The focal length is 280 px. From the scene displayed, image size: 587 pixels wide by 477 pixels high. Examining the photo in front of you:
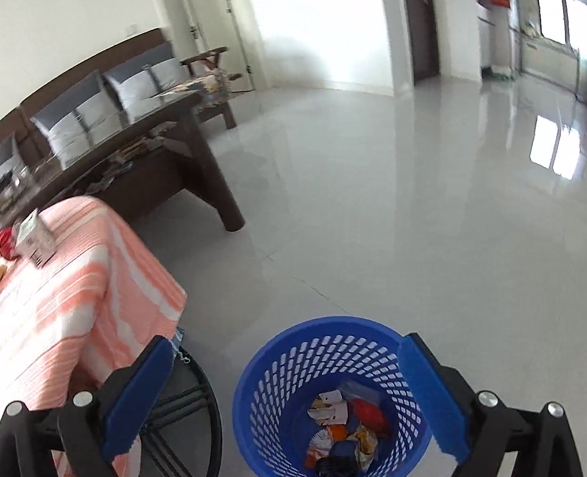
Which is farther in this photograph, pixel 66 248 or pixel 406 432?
pixel 406 432

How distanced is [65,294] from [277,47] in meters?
2.954

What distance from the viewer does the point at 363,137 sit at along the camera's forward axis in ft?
4.715

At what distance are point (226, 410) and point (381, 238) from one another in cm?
65.9

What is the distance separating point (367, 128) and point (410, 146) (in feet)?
1.072

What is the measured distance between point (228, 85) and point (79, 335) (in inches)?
75.21

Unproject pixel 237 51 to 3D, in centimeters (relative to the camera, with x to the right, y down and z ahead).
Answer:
(-60.3, -214.1, 264.5)

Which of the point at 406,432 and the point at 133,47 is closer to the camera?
the point at 406,432

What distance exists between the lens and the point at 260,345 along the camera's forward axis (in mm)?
658

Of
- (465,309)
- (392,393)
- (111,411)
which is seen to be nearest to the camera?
(111,411)

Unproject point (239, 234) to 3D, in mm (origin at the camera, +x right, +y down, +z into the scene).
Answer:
(-192, -17, 991)

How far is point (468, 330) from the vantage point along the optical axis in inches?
22.69

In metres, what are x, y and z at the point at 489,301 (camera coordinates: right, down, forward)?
(0.533, 0.156, 0.618)

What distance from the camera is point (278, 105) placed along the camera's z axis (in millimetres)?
2171

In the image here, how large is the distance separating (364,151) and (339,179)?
0.283 m

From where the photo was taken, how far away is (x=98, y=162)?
0.584 m

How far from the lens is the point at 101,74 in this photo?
151.2cm

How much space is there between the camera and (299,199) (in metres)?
1.082

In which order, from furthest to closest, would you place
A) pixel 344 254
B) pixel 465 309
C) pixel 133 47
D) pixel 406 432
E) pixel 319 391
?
pixel 133 47 > pixel 344 254 > pixel 465 309 > pixel 319 391 > pixel 406 432

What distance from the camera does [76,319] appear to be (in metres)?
0.190

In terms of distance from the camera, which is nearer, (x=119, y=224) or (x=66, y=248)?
(x=66, y=248)

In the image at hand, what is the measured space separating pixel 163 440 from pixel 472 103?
8.917 feet

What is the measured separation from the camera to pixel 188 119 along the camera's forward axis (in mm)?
739
